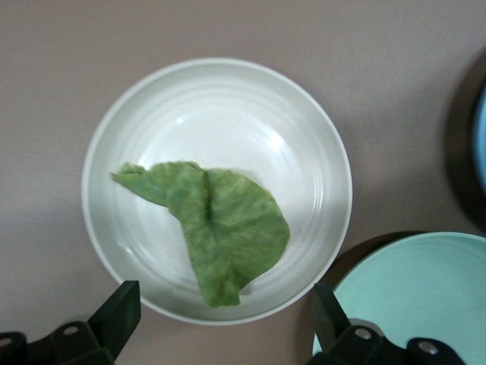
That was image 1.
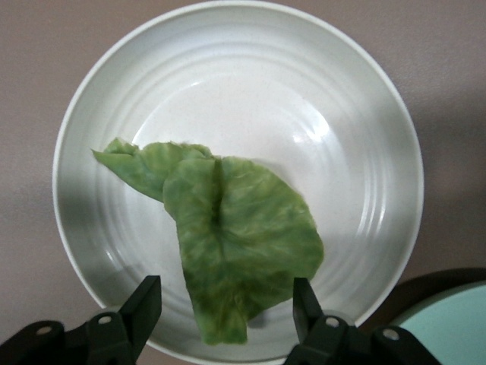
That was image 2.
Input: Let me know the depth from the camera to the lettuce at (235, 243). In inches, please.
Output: about 6.5 in
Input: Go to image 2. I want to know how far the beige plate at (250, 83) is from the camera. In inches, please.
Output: about 6.6 in
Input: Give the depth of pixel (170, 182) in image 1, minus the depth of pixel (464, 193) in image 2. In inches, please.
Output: 2.1 in
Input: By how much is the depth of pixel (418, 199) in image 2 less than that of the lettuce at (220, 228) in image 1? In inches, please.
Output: 3.0 in
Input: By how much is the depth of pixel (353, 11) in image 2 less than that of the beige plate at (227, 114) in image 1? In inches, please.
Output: 2.6 in
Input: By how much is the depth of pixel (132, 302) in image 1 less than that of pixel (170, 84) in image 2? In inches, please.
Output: 1.1 in
